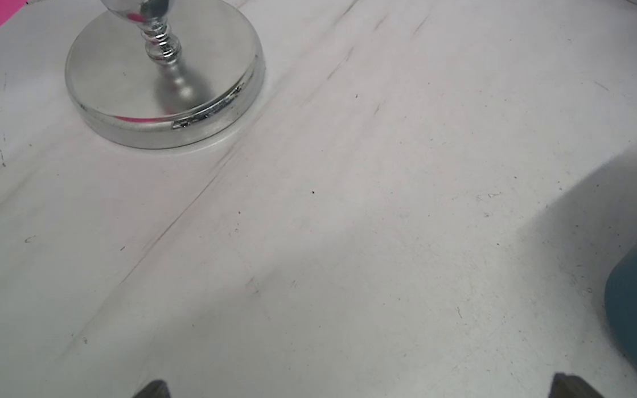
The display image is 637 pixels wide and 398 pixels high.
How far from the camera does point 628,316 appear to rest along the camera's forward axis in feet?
0.69

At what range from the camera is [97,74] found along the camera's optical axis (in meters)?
0.29

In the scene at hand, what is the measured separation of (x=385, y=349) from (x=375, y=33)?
0.25 metres

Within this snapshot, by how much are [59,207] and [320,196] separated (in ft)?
0.56

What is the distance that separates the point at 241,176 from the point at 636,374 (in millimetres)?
275

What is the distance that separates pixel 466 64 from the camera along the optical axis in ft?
1.07

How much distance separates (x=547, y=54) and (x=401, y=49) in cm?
13.9

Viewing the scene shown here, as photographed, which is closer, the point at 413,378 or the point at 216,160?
the point at 413,378

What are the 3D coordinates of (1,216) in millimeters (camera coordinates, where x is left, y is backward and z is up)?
(201, -264, -9)

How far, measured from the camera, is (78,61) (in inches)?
11.63

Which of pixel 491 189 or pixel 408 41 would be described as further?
pixel 408 41

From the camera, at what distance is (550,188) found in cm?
27.3

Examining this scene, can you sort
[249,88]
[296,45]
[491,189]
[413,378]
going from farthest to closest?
[296,45]
[249,88]
[491,189]
[413,378]

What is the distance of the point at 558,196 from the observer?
0.27m

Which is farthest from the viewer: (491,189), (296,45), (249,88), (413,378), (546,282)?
(296,45)

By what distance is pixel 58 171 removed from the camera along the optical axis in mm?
278

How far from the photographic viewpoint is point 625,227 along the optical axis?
0.26 m

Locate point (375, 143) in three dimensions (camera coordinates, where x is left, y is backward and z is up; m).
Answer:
(-0.046, -0.290, 0.041)

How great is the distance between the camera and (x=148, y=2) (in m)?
0.25

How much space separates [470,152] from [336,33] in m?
0.16

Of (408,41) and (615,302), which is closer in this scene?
(615,302)

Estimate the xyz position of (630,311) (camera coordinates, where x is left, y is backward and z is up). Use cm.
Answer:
(-18.0, -20.9, -6.0)

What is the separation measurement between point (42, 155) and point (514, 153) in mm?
346
